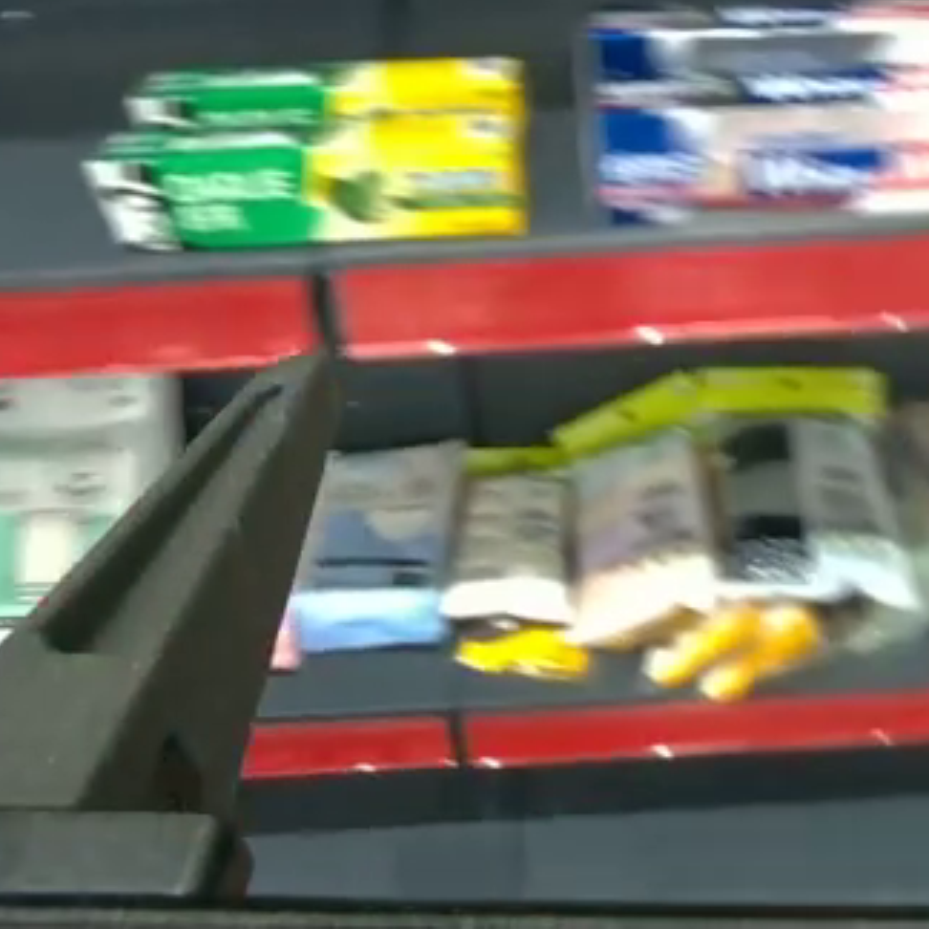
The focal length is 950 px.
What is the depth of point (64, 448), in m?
0.775
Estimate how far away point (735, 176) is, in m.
0.428
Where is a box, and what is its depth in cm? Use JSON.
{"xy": [216, 98], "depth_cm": 46.6}
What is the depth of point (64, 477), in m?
0.769
